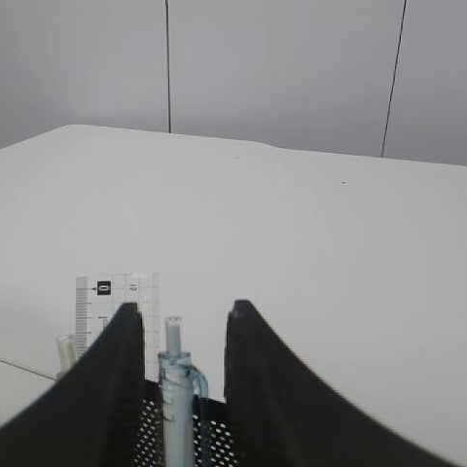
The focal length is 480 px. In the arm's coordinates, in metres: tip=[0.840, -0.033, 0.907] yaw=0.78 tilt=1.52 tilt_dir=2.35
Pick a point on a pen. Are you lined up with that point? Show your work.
Pen: pixel (176, 385)
Going straight down, the gripper lands: below the picture
Offset right in the picture ~ -0.002 m
Offset up in the picture ~ -0.011 m, ignoring height (the point only appears above the landing spot because of the viewpoint)
Picture right, in the arm's axes = (cos(yaw), sin(yaw)) = (cos(0.78), sin(0.78)) = (0.711, 0.703)
Picture up, in the arm's axes = (-sin(yaw), cos(yaw)) = (-0.703, 0.711)
Move = offset right * picture right + offset up * picture up = -0.002 * (0.711, 0.703) + (-0.011) * (-0.703, 0.711) = (0.006, -0.009) m
Goal = tip + move = (0.840, -0.033) + (0.006, -0.009) = (0.846, -0.042) m
Length of the move = sqrt(0.006**2 + (-0.009)**2) = 0.011 m
Lined up (within 0.02 m)? 0.011 < 0.02, so yes
